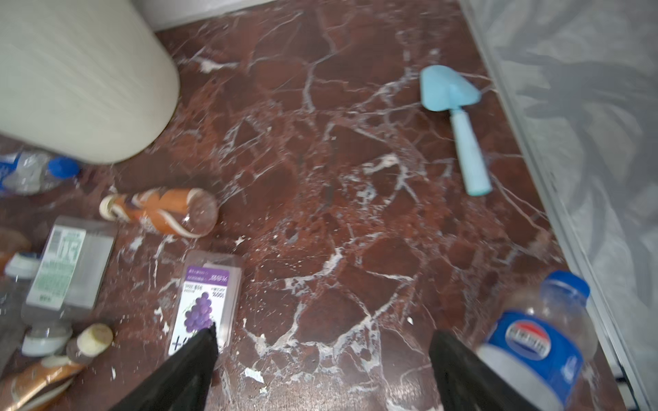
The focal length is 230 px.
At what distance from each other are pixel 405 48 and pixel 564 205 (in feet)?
1.035

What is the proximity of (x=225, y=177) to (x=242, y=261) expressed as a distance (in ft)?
0.399

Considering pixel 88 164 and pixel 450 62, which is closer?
pixel 450 62

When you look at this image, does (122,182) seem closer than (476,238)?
No

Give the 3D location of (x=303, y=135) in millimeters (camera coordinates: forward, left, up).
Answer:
(352, 26, 102)

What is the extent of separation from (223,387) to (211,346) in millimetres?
263

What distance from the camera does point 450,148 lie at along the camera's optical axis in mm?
324

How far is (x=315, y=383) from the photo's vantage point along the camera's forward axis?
27.7cm

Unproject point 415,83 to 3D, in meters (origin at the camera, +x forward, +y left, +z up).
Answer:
(0.353, -0.145, 0.177)

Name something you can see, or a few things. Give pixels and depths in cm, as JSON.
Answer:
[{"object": "light-blue scoop", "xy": [459, 124], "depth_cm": 30.3}, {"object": "blue-labelled bottle", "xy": [537, 338], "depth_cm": 19.1}]

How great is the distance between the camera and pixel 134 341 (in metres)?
0.308

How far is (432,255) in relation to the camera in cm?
29.6

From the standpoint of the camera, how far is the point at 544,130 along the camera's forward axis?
345 mm

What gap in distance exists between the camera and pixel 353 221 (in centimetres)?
31.6

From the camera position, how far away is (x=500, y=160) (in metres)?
0.313

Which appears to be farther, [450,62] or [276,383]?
[450,62]

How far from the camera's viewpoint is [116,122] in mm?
313

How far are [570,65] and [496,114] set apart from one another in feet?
0.302
